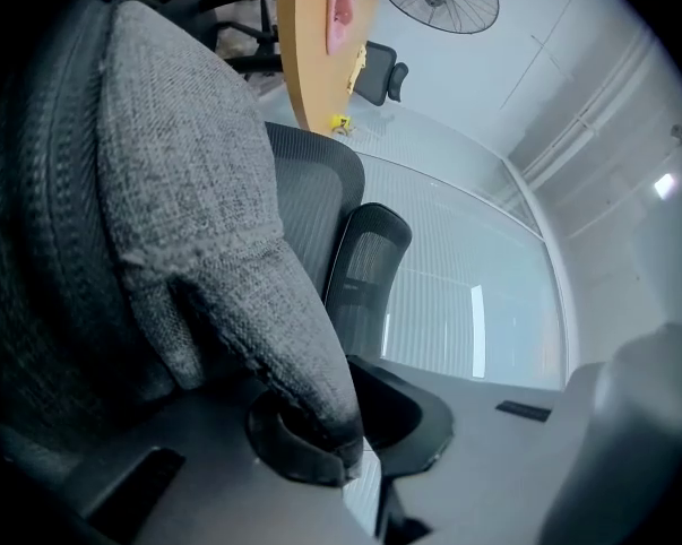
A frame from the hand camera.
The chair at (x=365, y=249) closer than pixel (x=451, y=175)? Yes.
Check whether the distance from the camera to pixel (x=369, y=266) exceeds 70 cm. No.
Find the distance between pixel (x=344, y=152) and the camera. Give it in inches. About 10.1 in.
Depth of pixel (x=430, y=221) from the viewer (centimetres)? About 63.6 cm.
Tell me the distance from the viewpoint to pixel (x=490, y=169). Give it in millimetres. About 1022 mm.
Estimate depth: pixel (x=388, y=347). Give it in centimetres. About 44.5 cm.
